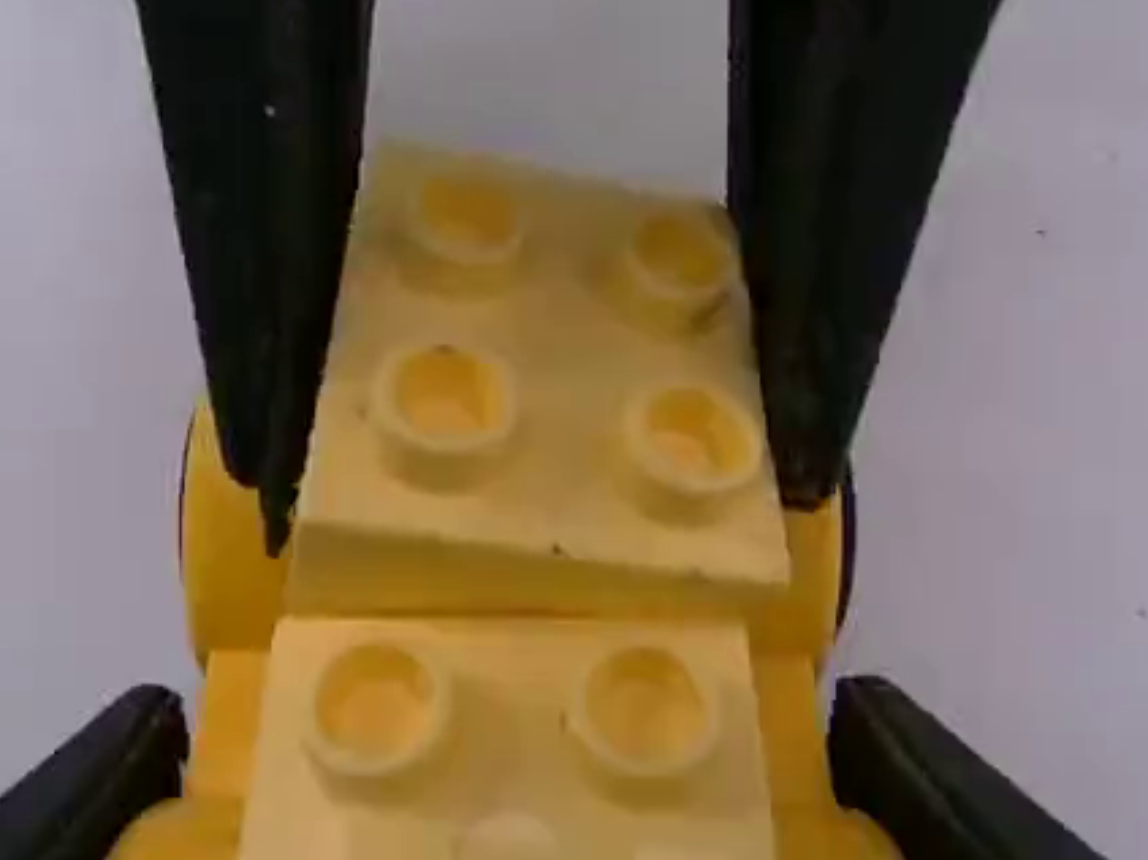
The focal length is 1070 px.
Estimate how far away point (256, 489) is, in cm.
8.1
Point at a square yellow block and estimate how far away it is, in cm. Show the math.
Pixel: (538, 435)
Edges: (323, 378), (754, 381)
Span in the image = √((754 − 323)² + (381 − 378)²) = 431 px
Real span ≈ 3.1 cm
Depth = focal length × real span ÷ span in the image = 1070 × 3.1 ÷ 431 = 7.7 cm
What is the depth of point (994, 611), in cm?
11.9
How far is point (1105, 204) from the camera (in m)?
0.163
